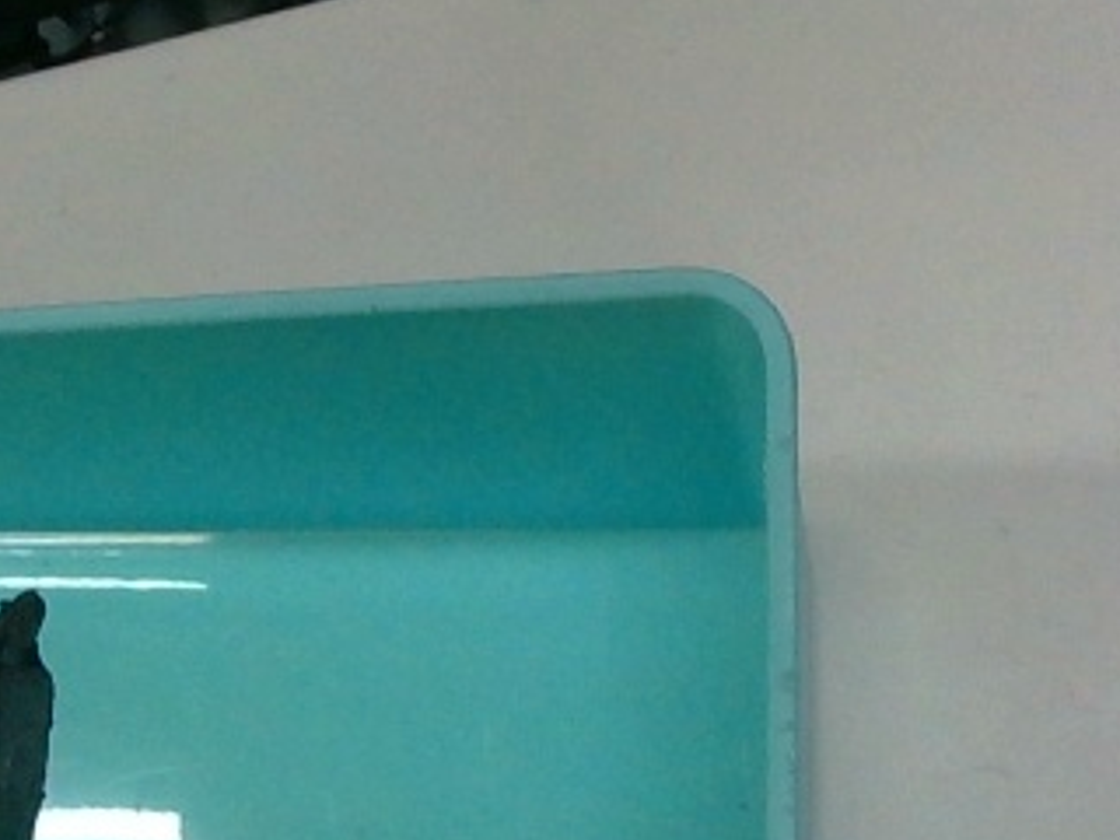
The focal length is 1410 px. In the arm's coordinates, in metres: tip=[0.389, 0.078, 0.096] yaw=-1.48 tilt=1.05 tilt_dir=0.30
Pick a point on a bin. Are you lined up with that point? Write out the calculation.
Bin: pixel (544, 670)
Spot straight below the gripper: (798, 830)
Gap right in the picture ≈ -0.061 m
Gap up in the picture ≈ 0.047 m
Picture right, in the arm's axes = (cos(yaw), sin(yaw)) = (cos(-1.48), sin(-1.48)) = (0.091, -0.996)
Picture up, in the arm's axes = (-sin(yaw), cos(yaw)) = (0.996, 0.091)
Move = gap right × picture right + gap up × picture up = -0.061 × (0.091, -0.996) + 0.047 × (0.996, 0.091) = (0.041, 0.065) m
Goal = tip + move = (0.389, 0.078) + (0.041, 0.065) = (0.430, 0.143) m
Length of the move = √(0.041² + 0.065²) = 0.077 m
Lined up (within 0.02 m)? 0.077 ≥ 0.02, so no
